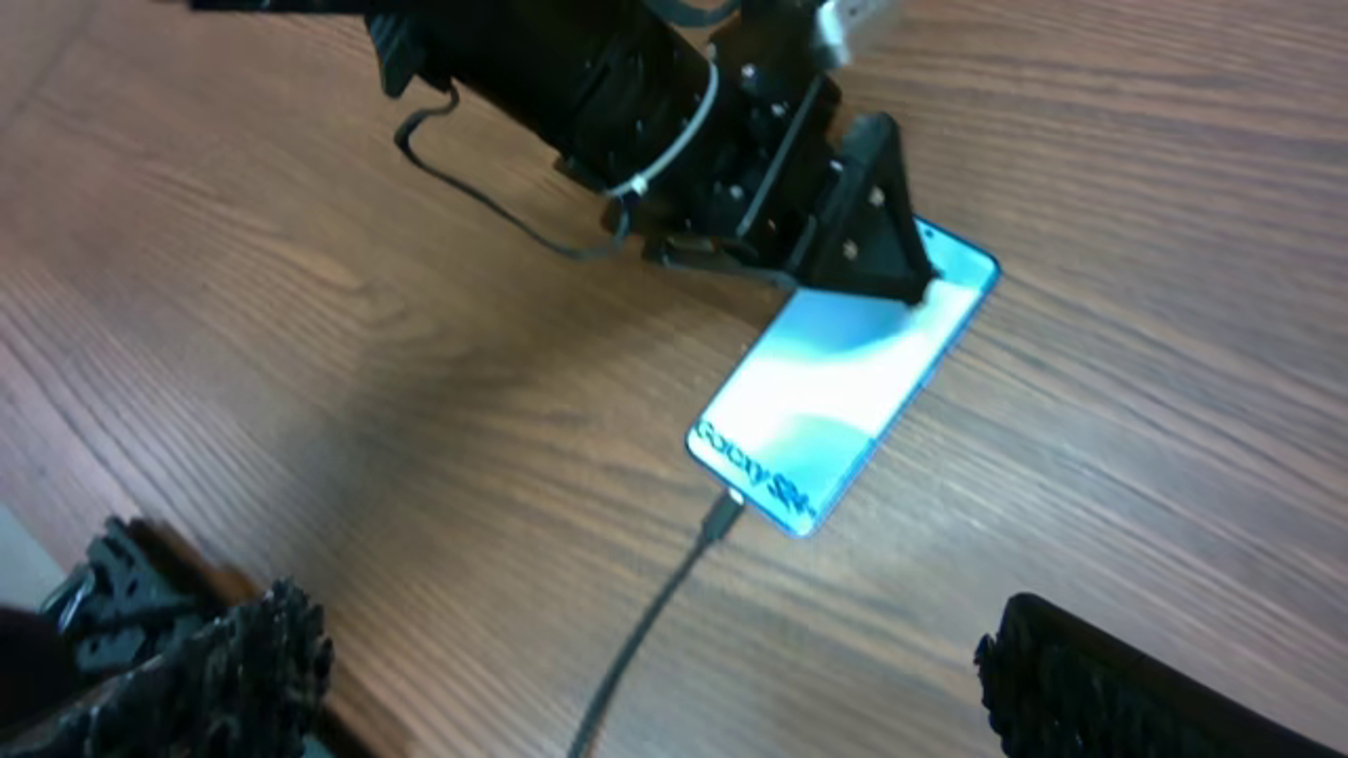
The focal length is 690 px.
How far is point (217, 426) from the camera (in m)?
0.433
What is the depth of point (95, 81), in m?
0.580
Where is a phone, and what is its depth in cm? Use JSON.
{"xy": [803, 411], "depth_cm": 31.8}
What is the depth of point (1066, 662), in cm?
7.9
